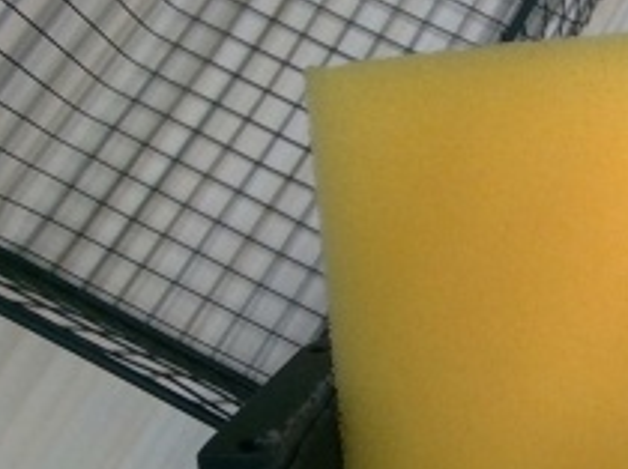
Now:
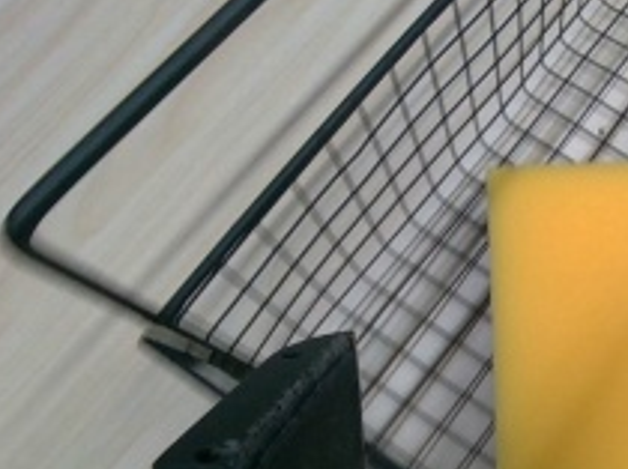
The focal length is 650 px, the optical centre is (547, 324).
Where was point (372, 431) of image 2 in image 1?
[83, 278]
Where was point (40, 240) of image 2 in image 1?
out of view
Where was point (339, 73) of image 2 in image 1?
out of view
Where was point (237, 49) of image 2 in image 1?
out of view
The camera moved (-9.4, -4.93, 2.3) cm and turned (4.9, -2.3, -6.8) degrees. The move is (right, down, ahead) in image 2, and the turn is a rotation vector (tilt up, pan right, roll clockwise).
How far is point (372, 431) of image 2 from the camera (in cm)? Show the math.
Same point in image 1: (83, 278)
Lens distortion: small
With the camera's turn undone = (83, 278) rotated by (-4.9, 2.3, 6.8) degrees = (129, 283)
Shift in x = 129 - 372 = -243 px
Pixels from centre = 129 - 547 = -418 px
Depth = (focal length * move right - pixels from centre * move ahead) / shift = (650 * (-9.4) - (-418) * 2.3) / (-243) = (-6110 - (-961.4)) / (-243) = -5148.6 / (-243) = 21.2 cm
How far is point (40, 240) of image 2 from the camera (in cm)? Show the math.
Same point in image 1: out of view, so can't triangulate
Estimated depth ≈ 22.1 cm
